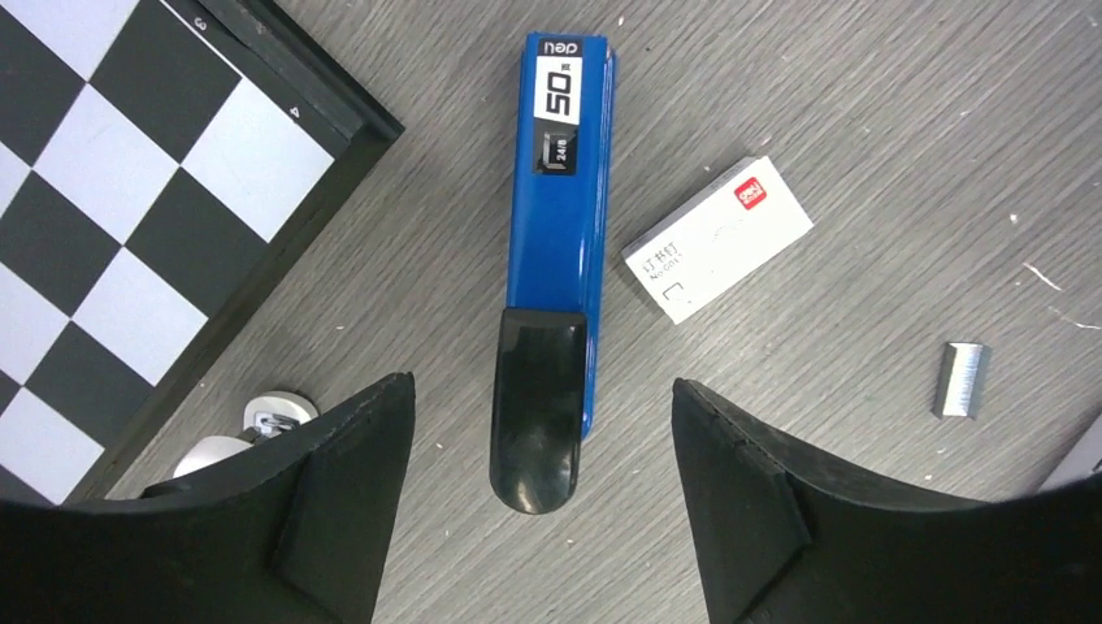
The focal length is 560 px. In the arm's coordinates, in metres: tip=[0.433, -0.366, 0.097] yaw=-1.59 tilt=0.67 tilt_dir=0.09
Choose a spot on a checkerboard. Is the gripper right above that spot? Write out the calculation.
Checkerboard: at (118, 221)
Spot straight below the gripper: (546, 367)
Gap right in the picture: about -0.142 m
Gap up in the picture: about 0.041 m
Picture right, in the arm's axes = (cos(yaw), sin(yaw)) = (cos(-1.59), sin(-1.59)) = (-0.019, -1.000)
Picture up, in the arm's axes = (-sin(yaw), cos(yaw)) = (1.000, -0.019)
Move = gap right * picture right + gap up * picture up = -0.142 * (-0.019, -1.000) + 0.041 * (1.000, -0.019) = (0.044, 0.141) m
New position = tip + move = (0.433, -0.366) + (0.044, 0.141) = (0.477, -0.225) m
Length of the move = sqrt(0.044^2 + 0.141^2) = 0.148 m
Lined up (within 0.02 m)? 0.148 >= 0.02, so no
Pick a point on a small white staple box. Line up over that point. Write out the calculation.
Small white staple box: at (716, 239)
Spot straight below the gripper: (546, 367)
Gap right in the picture: about 0.053 m
Gap up in the picture: about 0.034 m
Picture right, in the arm's axes = (cos(yaw), sin(yaw)) = (cos(-1.59), sin(-1.59)) = (-0.019, -1.000)
Picture up, in the arm's axes = (-sin(yaw), cos(yaw)) = (1.000, -0.019)
Move = gap right * picture right + gap up * picture up = 0.053 * (-0.019, -1.000) + 0.034 * (1.000, -0.019) = (0.033, -0.054) m
New position = tip + move = (0.433, -0.366) + (0.033, -0.054) = (0.466, -0.420) m
Length of the move = sqrt(0.033^2 + (-0.054)^2) = 0.063 m
Lined up to begin with (within 0.02 m)? 0.063 >= 0.02, so no
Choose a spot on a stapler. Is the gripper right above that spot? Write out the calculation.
Stapler: at (559, 234)
Spot straight below the gripper: (546, 367)
Gap right in the picture: about 0.003 m
Gap up in the picture: about 0.037 m
Picture right, in the arm's axes = (cos(yaw), sin(yaw)) = (cos(-1.59), sin(-1.59)) = (-0.019, -1.000)
Picture up, in the arm's axes = (-sin(yaw), cos(yaw)) = (1.000, -0.019)
Move = gap right * picture right + gap up * picture up = 0.003 * (-0.019, -1.000) + 0.037 * (1.000, -0.019) = (0.037, -0.004) m
New position = tip + move = (0.433, -0.366) + (0.037, -0.004) = (0.470, -0.370) m
Length of the move = sqrt(0.037^2 + (-0.004)^2) = 0.037 m
Lined up (within 0.02 m)? 0.037 >= 0.02, so no
